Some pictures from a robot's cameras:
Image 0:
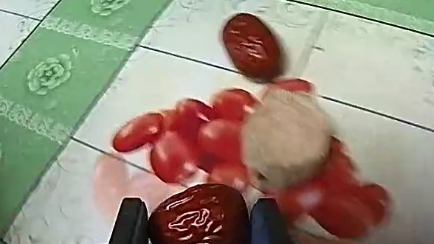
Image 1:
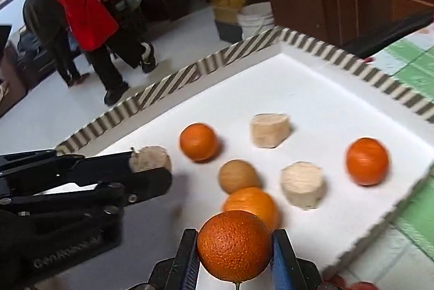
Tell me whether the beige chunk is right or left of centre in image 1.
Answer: right
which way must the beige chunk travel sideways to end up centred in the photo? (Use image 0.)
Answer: left
